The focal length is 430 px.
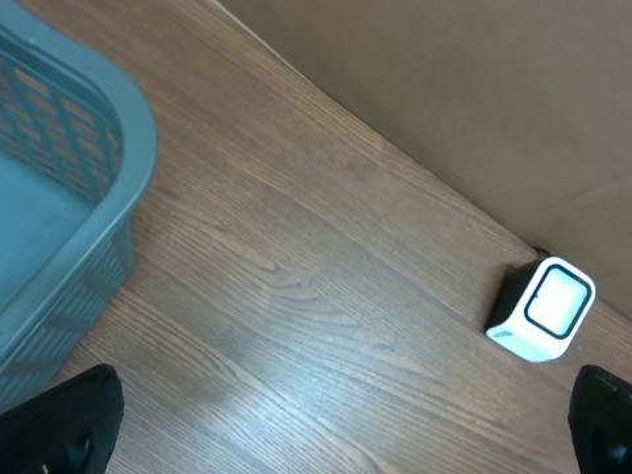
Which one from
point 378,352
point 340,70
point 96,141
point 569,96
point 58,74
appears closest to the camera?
point 58,74

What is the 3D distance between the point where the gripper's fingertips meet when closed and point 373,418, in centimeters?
46.5

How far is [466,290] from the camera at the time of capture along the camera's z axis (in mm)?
595

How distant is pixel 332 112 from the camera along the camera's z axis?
0.629m

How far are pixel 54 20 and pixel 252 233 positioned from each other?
38.1cm

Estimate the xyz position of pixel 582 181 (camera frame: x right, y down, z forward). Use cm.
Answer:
(32.7, -6.9, 50.3)

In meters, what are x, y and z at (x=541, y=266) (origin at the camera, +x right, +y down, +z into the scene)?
(0.292, 0.038, 0.535)

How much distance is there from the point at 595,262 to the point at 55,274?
0.655m

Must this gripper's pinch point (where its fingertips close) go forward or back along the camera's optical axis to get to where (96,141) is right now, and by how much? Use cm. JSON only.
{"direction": "forward", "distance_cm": 22.5}

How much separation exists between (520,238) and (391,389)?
31.2 cm

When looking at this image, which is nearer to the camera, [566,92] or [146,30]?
[566,92]

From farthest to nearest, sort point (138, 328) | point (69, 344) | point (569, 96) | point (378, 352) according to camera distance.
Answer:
point (378, 352) > point (138, 328) > point (569, 96) > point (69, 344)

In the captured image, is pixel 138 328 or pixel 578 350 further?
pixel 578 350

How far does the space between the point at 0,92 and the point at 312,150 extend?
357 mm

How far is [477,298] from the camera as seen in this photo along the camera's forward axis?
596 millimetres

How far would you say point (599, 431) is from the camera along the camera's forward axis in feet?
0.244

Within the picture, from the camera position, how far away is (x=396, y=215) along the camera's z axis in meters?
0.605

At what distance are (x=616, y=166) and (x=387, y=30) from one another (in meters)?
0.307

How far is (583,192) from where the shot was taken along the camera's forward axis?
51.5cm

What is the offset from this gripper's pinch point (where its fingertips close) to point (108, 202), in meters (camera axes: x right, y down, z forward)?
(-0.120, -0.053, 0.150)

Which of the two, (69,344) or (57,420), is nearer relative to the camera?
(57,420)

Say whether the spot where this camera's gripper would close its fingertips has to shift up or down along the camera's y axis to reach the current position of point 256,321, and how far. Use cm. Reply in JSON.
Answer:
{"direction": "down", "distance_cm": 6.8}

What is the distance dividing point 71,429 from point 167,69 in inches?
23.32

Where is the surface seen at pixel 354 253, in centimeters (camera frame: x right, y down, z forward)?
(5.3, 2.2, 57.4)

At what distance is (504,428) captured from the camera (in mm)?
550

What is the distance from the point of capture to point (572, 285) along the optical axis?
53.4 centimetres

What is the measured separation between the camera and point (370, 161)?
620 millimetres
